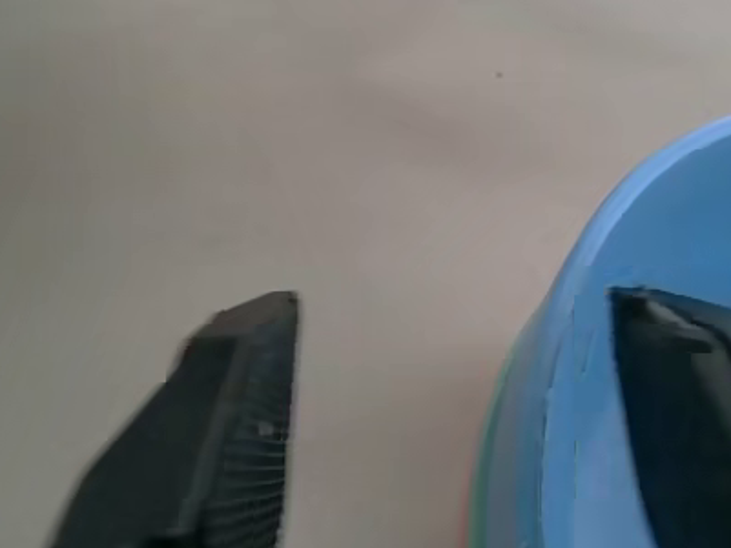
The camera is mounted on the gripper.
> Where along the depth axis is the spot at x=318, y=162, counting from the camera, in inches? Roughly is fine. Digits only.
8
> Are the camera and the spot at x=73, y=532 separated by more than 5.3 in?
no
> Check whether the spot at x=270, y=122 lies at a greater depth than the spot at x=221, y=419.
yes
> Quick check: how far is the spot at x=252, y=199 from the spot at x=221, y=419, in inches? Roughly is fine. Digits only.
6
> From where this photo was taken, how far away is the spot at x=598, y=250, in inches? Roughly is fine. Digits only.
4
